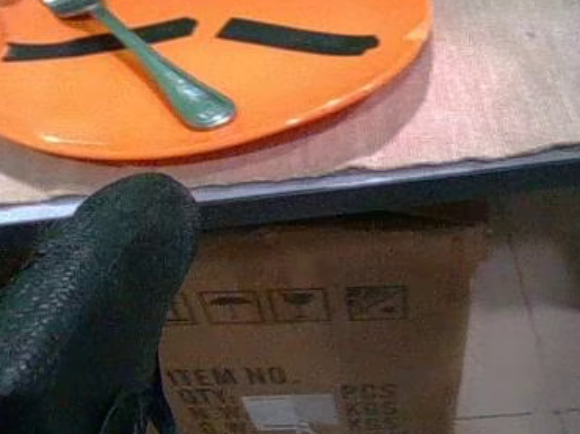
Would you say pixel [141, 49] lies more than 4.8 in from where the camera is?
Yes.
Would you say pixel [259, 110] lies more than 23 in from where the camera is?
No.
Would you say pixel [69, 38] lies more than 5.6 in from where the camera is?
Yes.
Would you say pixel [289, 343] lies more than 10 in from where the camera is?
Yes.
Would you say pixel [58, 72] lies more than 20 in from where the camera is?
No.
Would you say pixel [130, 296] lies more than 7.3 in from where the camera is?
No.
